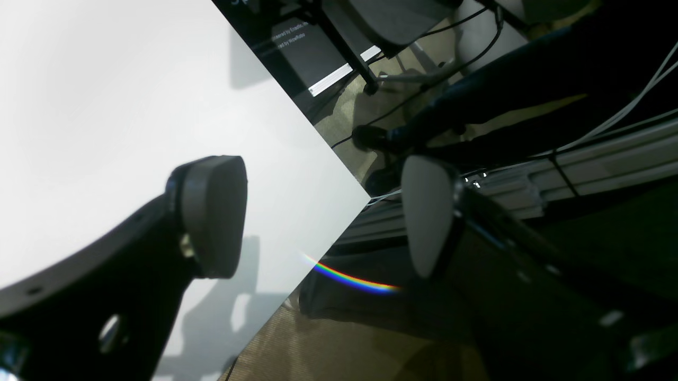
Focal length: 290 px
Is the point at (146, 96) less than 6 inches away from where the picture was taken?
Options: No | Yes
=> No
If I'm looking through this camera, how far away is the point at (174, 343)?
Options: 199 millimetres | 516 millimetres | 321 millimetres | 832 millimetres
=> 199 millimetres
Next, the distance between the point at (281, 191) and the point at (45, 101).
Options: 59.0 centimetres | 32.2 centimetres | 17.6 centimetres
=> 17.6 centimetres
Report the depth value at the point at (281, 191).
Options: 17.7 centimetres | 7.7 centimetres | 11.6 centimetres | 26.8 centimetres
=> 26.8 centimetres
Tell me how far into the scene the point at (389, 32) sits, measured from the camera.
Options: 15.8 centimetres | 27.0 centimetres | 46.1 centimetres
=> 27.0 centimetres
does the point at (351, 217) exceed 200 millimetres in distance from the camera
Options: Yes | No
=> Yes
